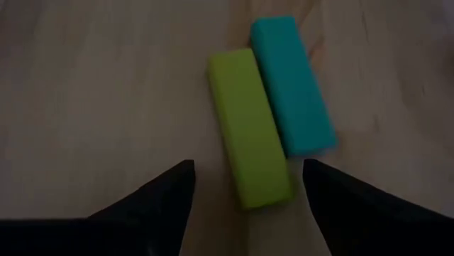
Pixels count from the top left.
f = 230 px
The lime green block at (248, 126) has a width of 2.4 cm.
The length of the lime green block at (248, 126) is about 7.5 cm.
